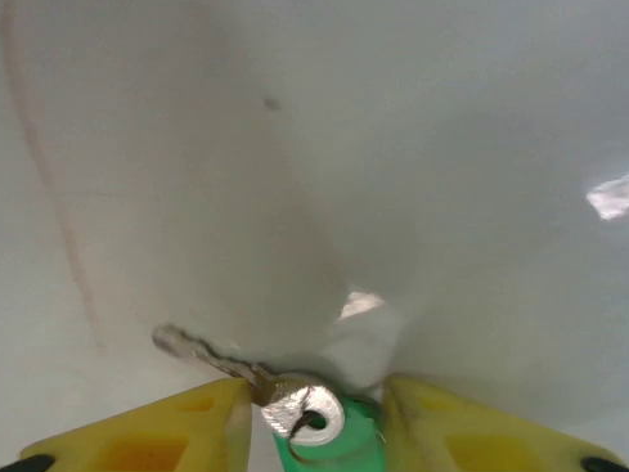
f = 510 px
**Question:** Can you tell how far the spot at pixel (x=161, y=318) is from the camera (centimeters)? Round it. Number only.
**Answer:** 9

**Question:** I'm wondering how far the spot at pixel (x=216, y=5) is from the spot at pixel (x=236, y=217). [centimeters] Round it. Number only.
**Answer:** 3

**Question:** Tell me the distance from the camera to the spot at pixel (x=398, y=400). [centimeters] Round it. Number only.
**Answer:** 8

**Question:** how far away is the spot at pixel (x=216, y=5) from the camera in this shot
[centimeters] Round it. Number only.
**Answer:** 7

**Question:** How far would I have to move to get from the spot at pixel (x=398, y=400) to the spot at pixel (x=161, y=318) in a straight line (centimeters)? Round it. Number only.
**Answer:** 5

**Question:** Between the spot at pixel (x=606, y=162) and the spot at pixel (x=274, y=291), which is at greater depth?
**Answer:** spot at pixel (x=274, y=291)

